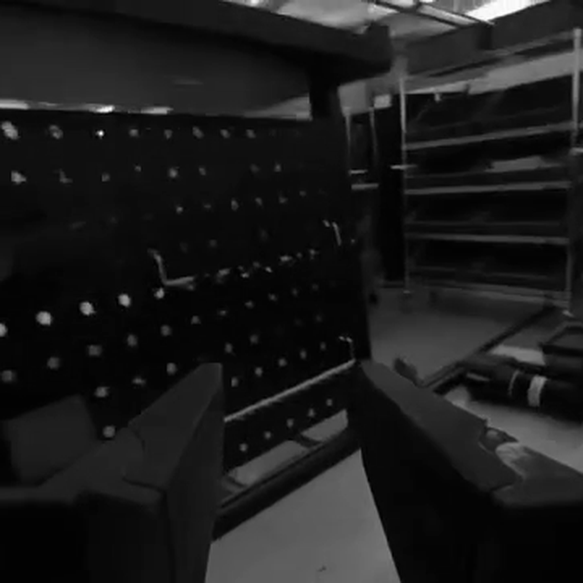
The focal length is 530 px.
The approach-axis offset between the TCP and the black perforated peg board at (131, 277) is 29.5 cm.
